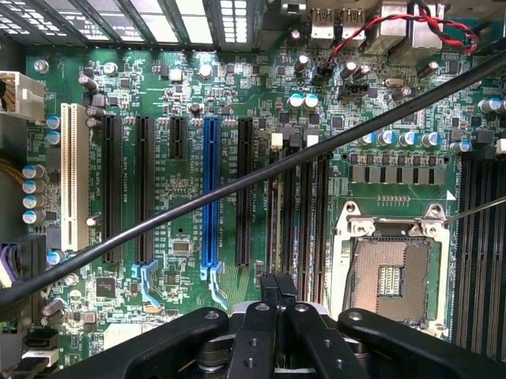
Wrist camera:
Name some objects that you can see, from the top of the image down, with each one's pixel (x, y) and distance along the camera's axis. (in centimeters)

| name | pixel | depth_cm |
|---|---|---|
| red and black wire | [424, 16] | 16.4 |
| green computer motherboard | [294, 216] | 19.7 |

